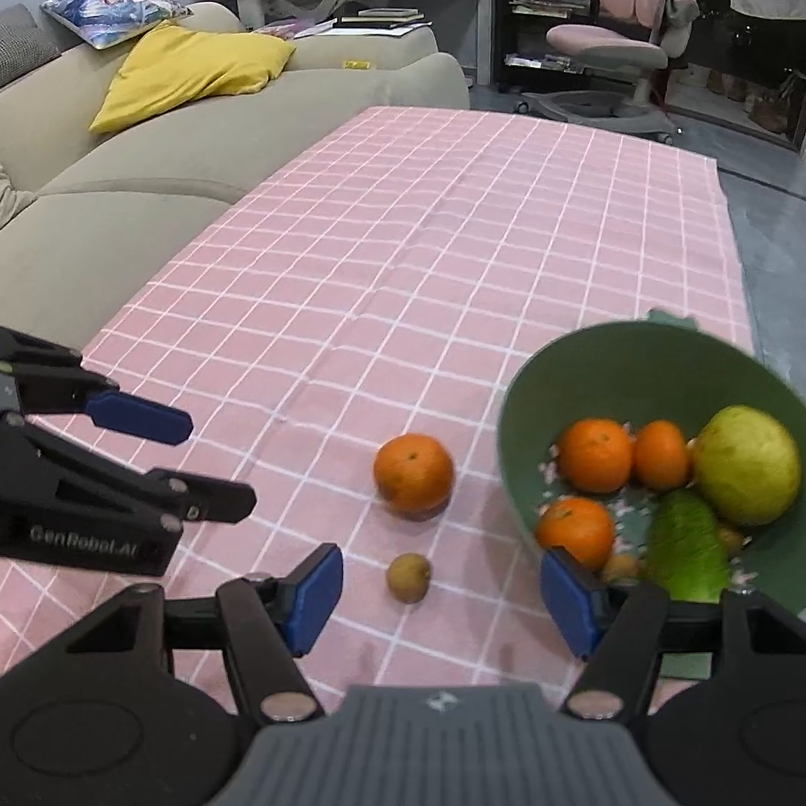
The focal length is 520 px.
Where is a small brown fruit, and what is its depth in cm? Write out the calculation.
Location: (409, 576)
Endpoints: (385, 575), (430, 581)
Size in the image = √((430 - 385)² + (581 - 575)²) = 45 px
Actual size ≈ 2.4 cm
Distance from the camera = focal length · actual size / size in the image = 520 · 2.4 / 45 = 27.7 cm
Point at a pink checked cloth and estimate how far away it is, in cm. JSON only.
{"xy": [417, 256], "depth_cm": 47.5}
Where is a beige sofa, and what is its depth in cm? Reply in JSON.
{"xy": [102, 171], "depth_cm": 71.8}
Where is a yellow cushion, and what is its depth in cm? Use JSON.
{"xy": [194, 74], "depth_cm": 87.7}
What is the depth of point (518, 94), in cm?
209.1
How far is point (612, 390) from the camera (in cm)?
31.1
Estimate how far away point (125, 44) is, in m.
0.861
